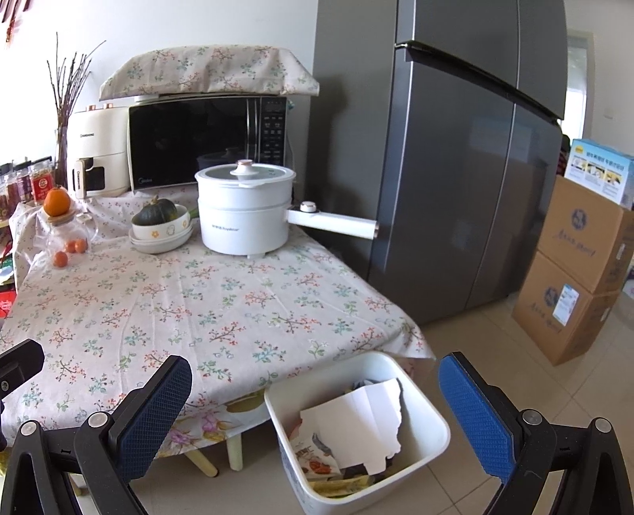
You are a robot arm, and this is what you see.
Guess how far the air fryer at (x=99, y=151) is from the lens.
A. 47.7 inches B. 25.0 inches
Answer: B
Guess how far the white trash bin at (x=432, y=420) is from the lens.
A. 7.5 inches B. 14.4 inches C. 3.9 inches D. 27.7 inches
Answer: B
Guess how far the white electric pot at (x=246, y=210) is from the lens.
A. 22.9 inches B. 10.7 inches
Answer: A
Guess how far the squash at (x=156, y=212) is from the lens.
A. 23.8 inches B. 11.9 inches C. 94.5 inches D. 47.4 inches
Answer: A
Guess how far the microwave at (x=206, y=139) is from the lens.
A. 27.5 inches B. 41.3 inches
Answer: A
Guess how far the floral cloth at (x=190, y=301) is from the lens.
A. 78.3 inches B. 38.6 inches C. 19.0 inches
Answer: C
